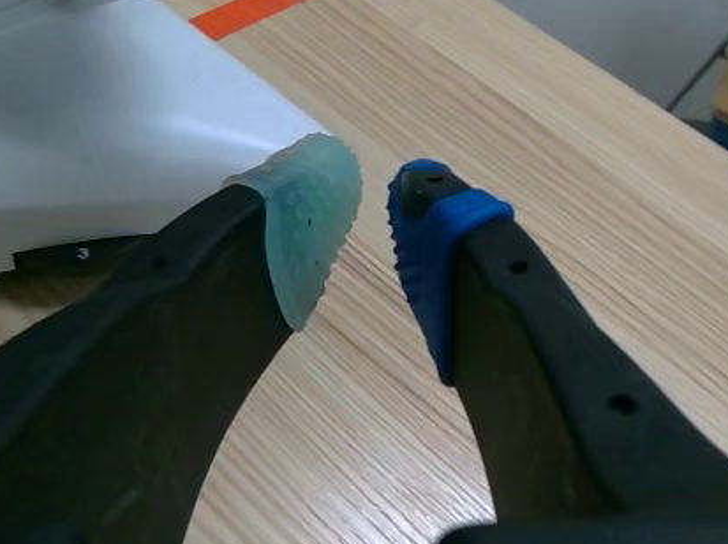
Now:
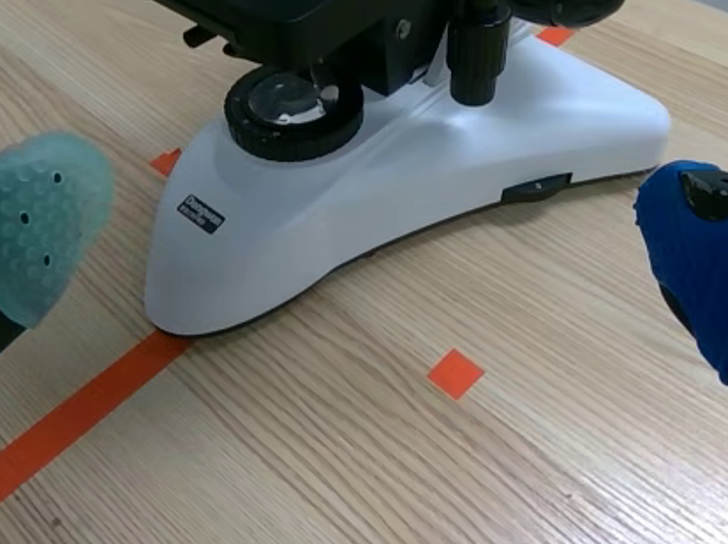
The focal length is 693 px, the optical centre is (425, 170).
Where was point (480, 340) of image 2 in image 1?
out of view
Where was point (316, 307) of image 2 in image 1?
out of view
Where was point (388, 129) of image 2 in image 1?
out of view
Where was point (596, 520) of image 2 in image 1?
out of view
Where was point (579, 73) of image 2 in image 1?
[200, 68]
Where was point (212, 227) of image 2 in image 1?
out of view
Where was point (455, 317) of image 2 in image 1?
out of view
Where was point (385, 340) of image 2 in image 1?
out of view
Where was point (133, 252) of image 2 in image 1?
out of view
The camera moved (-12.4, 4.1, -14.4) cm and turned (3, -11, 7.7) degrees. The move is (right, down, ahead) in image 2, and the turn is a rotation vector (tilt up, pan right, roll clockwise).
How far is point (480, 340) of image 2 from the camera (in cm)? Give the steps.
In image 1: out of view, so can't triangulate
Estimated depth: about 33.6 cm
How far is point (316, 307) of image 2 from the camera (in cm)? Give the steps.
In image 1: out of view, so can't triangulate
Estimated depth: about 34.7 cm
